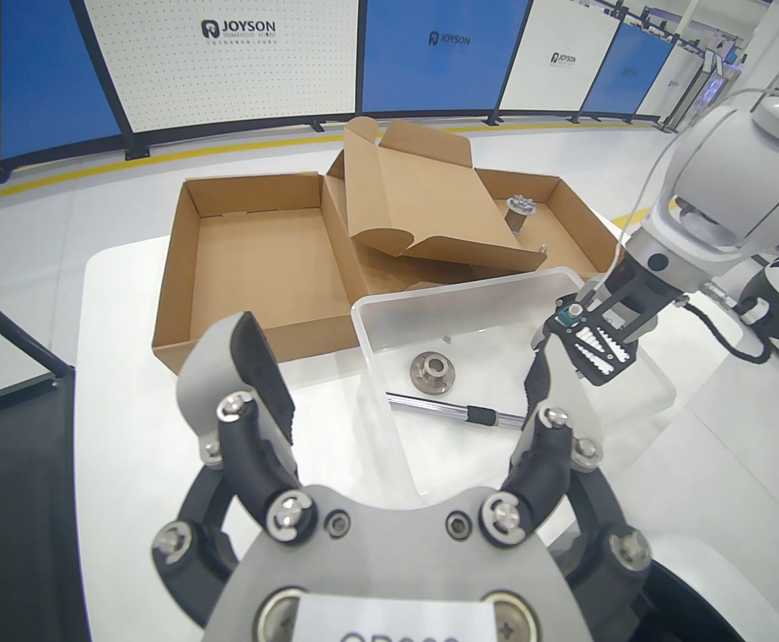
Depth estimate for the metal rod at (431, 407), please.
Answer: Roughly 337 mm from the viewpoint.
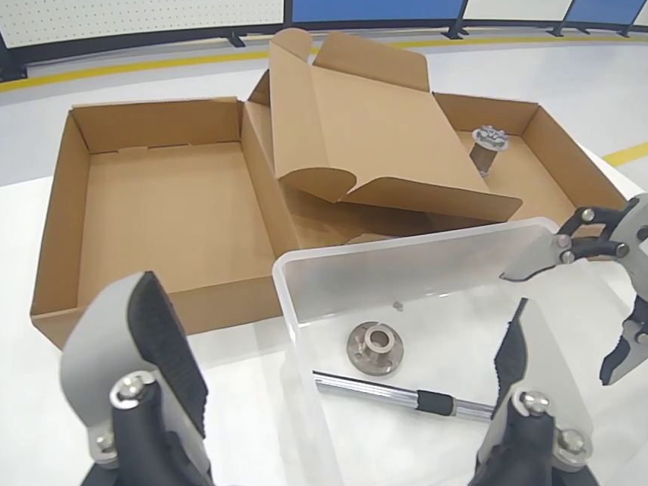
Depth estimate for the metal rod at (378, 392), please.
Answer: Roughly 336 mm from the viewpoint.
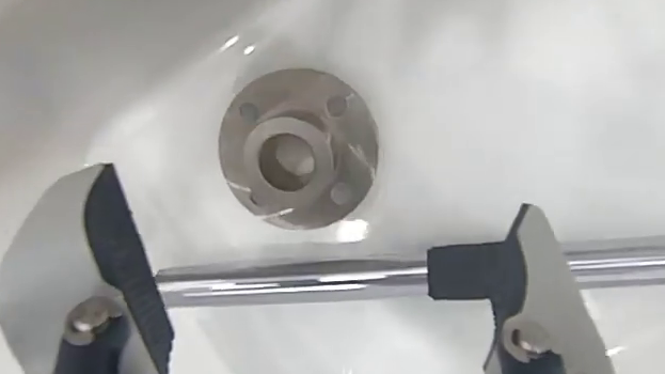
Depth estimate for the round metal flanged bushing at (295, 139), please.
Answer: Roughly 166 mm from the viewpoint.
